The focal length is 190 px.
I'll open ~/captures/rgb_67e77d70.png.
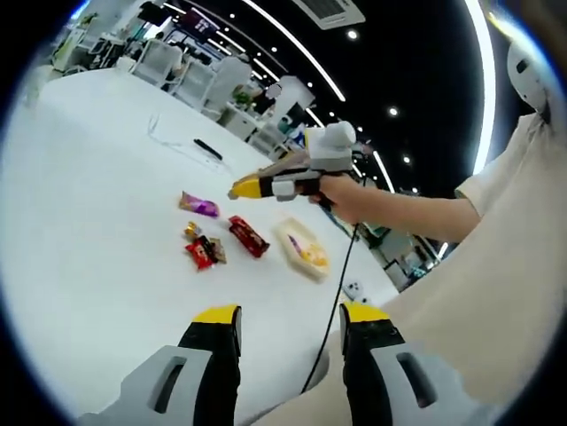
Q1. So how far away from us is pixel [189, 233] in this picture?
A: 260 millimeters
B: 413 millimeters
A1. A

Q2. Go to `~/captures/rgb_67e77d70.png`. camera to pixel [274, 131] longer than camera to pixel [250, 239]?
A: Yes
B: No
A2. A

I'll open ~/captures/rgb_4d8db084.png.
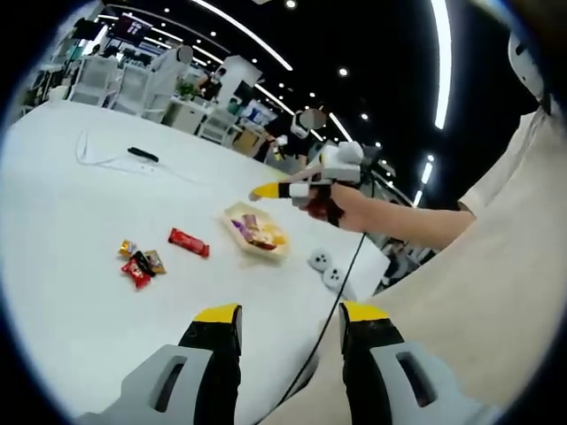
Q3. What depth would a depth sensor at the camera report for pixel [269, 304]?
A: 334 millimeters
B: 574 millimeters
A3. A

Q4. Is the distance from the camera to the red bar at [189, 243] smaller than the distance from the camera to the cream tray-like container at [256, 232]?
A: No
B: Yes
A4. B

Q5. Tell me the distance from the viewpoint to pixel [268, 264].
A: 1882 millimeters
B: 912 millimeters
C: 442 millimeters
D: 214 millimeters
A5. C

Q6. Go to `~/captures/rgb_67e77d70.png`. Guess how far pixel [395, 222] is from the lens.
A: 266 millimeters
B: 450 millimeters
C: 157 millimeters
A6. A

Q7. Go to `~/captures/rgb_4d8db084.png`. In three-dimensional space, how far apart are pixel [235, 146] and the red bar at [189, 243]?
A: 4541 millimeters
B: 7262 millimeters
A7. A

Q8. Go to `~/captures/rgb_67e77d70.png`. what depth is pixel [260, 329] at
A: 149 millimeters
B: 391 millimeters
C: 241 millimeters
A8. C

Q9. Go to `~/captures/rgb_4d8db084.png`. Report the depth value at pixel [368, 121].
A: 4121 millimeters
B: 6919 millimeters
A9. A

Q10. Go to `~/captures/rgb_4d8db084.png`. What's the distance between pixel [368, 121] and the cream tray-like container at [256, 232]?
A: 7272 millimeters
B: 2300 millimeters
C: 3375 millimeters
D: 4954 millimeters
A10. D

